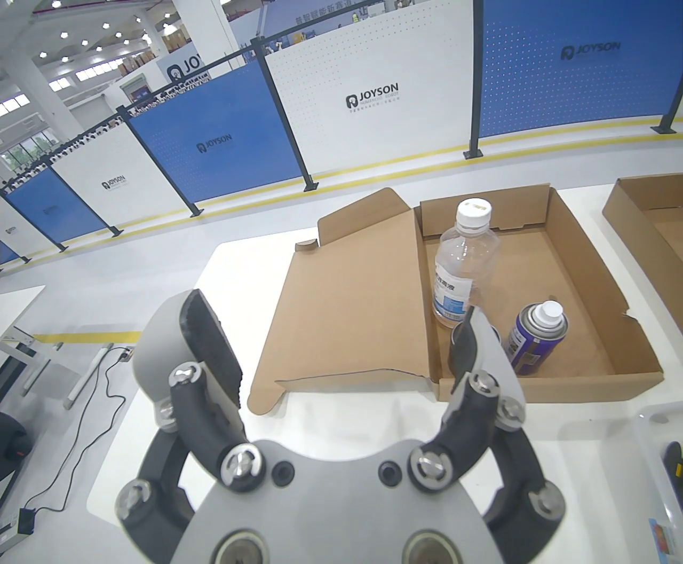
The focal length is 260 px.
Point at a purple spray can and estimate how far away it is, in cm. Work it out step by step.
Location: (533, 336)
Edge pixels: (515, 319), (552, 350)
Span in the image = √((552 - 515)² + (350 - 319)²) = 48 px
Actual span ≈ 4.5 cm
Depth = focal length × actual span / span in the image = 260 × 4.5 / 48 = 24.4 cm
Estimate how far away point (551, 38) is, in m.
1.443
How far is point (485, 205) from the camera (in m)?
0.235
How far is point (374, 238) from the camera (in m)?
0.458
